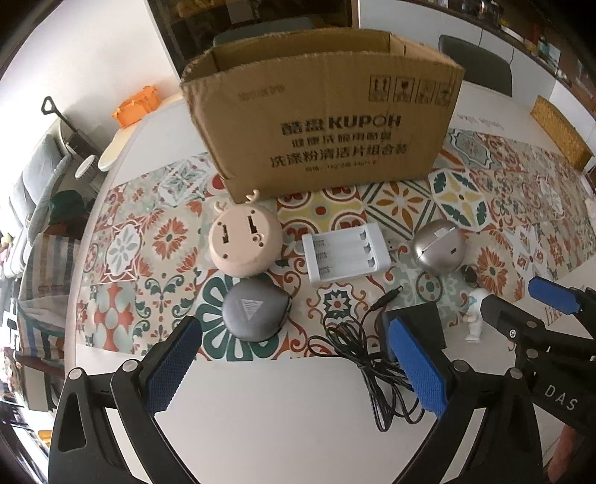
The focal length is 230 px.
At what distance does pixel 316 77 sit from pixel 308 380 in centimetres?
23.6

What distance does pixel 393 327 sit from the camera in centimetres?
10.3

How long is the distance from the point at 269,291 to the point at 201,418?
145 millimetres

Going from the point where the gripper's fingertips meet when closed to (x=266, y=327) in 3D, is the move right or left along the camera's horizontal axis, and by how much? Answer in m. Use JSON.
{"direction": "left", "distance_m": 0.022}

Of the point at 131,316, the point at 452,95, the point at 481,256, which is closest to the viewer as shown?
the point at 452,95

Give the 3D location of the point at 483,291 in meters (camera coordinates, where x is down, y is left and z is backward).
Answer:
(0.035, -0.171, -0.154)

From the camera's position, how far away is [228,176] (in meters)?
0.206

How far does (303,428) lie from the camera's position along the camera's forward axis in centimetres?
15.3

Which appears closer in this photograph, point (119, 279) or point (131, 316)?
point (131, 316)

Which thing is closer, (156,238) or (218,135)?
(218,135)

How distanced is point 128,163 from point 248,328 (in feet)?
1.418

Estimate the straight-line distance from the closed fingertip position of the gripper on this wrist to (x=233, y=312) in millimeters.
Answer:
70

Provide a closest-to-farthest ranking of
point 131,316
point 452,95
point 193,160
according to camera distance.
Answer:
point 452,95, point 131,316, point 193,160

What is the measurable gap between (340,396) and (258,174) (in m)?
0.214

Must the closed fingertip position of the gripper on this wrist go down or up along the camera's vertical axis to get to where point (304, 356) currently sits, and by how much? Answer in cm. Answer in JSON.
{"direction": "down", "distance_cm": 5.3}

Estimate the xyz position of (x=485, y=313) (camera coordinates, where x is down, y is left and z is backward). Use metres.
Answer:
(0.039, -0.122, -0.105)

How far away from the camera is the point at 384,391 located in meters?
0.158

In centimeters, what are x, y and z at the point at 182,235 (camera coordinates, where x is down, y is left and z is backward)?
(-2.1, 13.5, -24.9)

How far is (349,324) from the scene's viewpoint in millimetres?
173

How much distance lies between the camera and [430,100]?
13.7 centimetres

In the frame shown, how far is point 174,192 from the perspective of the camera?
0.933ft

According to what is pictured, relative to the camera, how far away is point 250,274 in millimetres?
195

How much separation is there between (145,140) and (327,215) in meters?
0.443

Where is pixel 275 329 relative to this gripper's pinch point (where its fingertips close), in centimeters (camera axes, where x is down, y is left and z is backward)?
(2.5, 1.6, -4.2)

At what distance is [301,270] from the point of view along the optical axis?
213 millimetres

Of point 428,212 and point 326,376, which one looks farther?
point 428,212

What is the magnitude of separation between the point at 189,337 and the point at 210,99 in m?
0.159
